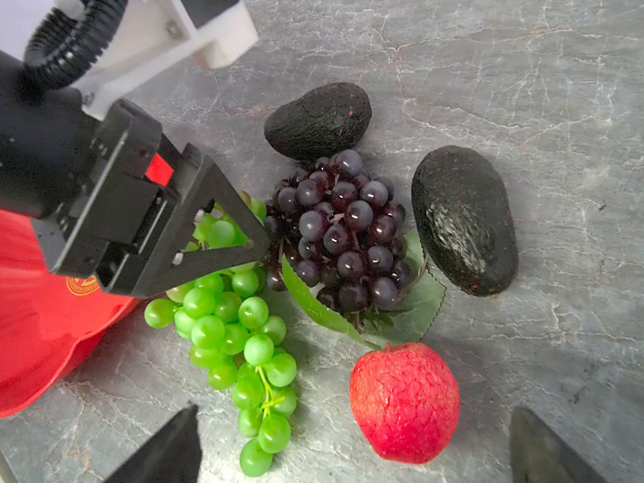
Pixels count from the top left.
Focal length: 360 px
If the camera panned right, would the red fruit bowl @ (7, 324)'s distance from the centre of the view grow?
yes
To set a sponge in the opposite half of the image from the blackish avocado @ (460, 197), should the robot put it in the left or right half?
left
